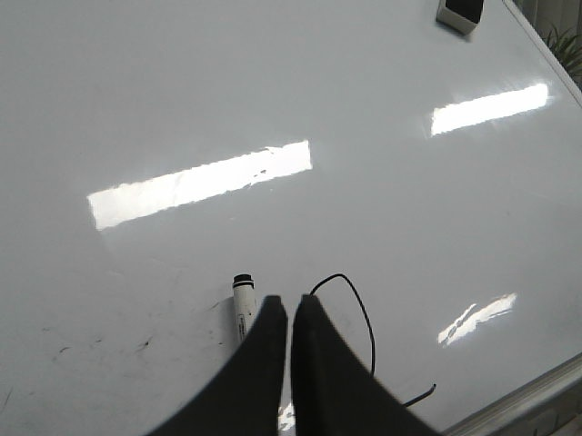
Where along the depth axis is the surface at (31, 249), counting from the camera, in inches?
12.2 inches.
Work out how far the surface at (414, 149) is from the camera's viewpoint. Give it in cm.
46.2 centimetres.
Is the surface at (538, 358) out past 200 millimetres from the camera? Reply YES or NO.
YES.
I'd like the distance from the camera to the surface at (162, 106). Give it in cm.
39.5 centimetres.
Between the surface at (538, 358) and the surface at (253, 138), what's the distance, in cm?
31.3 centimetres.
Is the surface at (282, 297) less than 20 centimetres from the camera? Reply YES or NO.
NO.
